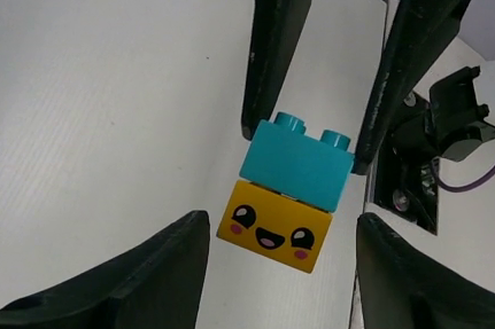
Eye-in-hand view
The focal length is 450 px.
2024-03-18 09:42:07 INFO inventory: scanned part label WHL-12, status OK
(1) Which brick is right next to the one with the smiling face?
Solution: A teal-blue brick with studs is right next to the smiling one.
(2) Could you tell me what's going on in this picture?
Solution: A teal-blue toy brick and a yellow-orange one with a cheerful printed face are seen together against a pale surface. Dark gripper fingers reach in from the top and bottom of the view. On the right there is a black mechanical part with a purple wire.
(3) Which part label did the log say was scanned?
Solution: The scanned part label was WHL-12.
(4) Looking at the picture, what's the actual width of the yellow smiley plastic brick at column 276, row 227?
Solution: About 1.9 centimetres, judging by the image.
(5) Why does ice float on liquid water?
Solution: Ice floats because it is less dense than liquid water.
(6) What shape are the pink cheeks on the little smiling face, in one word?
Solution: Oval
